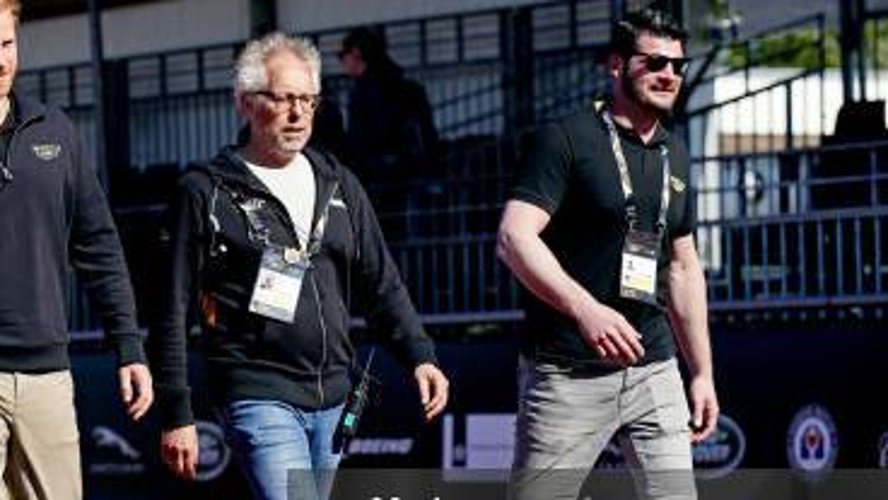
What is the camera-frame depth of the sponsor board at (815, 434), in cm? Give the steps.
Opposite edges: (812, 404), (812, 472)
Physical size parallel to the image plane ≈ 36.6 cm
Size in pixels = 472 - 404 = 68 px
Focal length ≈ 2980 px
Distance from the camera = focal length · physical size / size in pixels = 2980 · 36.6 / 68 = 1603.9 cm
